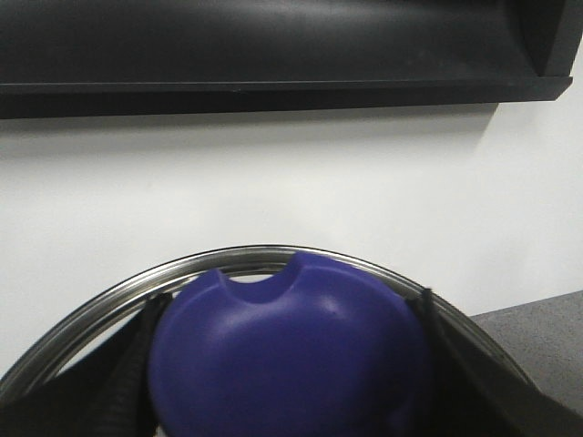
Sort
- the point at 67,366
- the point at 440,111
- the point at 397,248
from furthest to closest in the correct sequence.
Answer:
the point at 397,248
the point at 440,111
the point at 67,366

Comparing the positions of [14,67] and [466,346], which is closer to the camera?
[466,346]

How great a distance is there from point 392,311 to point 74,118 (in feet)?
1.040

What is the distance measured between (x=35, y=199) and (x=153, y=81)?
0.144m

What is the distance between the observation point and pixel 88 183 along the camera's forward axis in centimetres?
36.5

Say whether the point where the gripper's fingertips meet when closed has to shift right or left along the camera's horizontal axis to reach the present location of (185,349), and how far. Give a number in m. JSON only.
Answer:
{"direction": "left", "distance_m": 0.022}

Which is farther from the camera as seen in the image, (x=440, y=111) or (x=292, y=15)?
(x=440, y=111)

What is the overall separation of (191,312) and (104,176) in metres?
0.302

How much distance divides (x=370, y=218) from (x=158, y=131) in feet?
0.783

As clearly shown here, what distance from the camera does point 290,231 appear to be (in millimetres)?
456

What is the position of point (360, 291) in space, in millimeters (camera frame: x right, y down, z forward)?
(16, 22, 106)

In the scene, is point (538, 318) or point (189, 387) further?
point (538, 318)

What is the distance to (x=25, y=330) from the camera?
39.1 centimetres

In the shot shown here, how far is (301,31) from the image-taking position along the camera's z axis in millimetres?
349

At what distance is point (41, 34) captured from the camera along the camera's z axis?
28.3cm

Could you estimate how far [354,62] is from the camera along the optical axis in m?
0.362

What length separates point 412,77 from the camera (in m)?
0.379

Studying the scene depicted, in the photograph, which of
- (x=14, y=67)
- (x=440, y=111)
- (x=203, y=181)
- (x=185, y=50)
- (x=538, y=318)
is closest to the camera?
(x=14, y=67)

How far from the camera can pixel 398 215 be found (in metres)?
0.500

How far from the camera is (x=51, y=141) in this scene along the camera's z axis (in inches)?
13.52

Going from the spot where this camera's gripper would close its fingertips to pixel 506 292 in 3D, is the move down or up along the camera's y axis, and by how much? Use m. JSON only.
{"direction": "down", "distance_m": 0.093}

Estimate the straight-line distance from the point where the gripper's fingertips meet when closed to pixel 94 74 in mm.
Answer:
243

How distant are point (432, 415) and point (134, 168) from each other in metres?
0.326

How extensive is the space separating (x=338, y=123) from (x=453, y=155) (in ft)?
0.493

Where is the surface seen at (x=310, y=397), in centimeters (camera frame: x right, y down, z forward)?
(0.4, 4.2, 9.5)

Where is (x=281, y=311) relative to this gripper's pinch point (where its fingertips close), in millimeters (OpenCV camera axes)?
(-2, -8, -14)

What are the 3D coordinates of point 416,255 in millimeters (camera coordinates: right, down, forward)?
(147, 65, 532)
